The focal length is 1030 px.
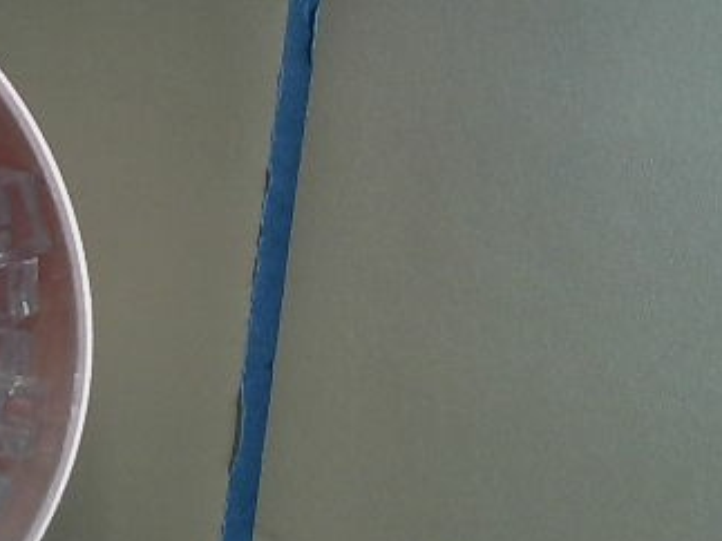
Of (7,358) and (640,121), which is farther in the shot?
(640,121)

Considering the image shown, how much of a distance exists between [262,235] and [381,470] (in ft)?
0.285

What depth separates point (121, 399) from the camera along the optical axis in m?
0.332

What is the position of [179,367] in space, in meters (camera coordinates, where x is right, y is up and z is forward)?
(-0.059, -0.032, 0.334)

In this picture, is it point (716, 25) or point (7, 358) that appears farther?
point (716, 25)

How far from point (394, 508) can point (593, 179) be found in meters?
0.126

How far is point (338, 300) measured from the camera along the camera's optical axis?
1.112 feet

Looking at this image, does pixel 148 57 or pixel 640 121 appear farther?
pixel 640 121

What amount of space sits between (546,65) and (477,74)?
0.075 ft

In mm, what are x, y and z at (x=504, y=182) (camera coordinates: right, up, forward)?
(46, 29, 343)

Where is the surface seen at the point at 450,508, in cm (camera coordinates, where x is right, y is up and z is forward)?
(2.9, -7.9, 34.9)

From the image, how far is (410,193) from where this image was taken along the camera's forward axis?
13.35 inches

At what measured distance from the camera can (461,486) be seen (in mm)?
349

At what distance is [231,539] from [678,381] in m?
0.157

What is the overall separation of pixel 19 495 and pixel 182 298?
0.087 meters

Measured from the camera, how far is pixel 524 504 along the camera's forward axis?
13.85 inches

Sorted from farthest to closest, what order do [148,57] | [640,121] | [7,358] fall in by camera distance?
[640,121]
[148,57]
[7,358]

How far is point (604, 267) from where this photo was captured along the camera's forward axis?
0.349 metres

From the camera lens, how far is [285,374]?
0.339 metres

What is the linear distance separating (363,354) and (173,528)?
8.5 cm

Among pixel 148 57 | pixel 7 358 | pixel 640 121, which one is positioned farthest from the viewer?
pixel 640 121

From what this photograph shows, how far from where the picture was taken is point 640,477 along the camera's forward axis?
0.356 meters

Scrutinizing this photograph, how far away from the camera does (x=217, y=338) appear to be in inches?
13.18
